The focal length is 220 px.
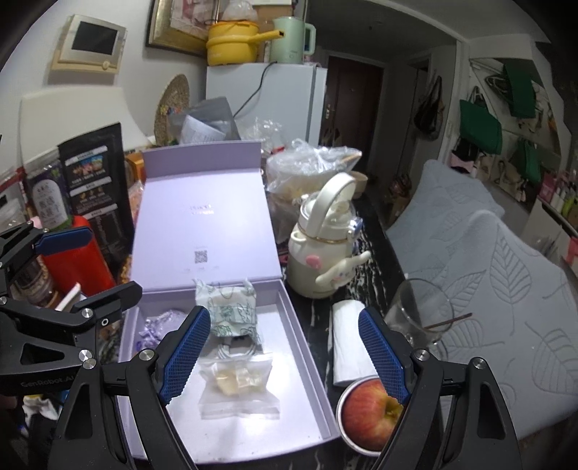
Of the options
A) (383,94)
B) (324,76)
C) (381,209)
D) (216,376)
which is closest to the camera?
(216,376)

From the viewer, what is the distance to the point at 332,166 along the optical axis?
37.5cm

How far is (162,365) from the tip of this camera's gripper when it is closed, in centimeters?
8.0

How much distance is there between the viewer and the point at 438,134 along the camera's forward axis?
55.21 inches

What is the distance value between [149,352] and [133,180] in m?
0.52

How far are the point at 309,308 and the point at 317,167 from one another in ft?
0.78

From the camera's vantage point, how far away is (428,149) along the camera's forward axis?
5.272ft

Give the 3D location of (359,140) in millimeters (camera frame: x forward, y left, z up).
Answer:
(3257, -1244, 1763)

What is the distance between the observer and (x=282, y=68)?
67.5 centimetres

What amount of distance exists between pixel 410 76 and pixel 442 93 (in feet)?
3.89

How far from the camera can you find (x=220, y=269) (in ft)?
0.97

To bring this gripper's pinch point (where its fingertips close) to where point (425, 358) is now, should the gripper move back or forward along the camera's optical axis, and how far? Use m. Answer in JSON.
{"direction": "back", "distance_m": 0.063}

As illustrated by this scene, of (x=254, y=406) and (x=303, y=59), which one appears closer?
(x=254, y=406)

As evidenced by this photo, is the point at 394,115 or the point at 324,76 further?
the point at 394,115

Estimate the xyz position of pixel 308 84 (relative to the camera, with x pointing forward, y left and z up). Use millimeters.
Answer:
(711, -95, 648)

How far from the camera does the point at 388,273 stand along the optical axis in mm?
424

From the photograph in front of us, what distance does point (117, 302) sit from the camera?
0.334 feet

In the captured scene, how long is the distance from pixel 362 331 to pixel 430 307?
0.21m

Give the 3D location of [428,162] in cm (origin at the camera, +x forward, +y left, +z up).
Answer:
(69.3, -56.2, 33.0)

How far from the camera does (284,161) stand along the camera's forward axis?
377 mm

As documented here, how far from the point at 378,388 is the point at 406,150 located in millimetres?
2974

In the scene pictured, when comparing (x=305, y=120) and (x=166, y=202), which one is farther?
(x=305, y=120)

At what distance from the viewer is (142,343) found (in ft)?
0.75

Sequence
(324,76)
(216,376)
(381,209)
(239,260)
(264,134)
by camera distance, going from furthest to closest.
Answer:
(381,209) > (324,76) > (264,134) > (239,260) > (216,376)

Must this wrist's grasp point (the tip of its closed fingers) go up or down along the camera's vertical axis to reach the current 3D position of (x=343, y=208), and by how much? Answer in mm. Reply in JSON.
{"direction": "up", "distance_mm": 88}

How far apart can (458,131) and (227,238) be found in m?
1.85

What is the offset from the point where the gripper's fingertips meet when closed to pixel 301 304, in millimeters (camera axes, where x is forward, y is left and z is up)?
(218, -26, -55)
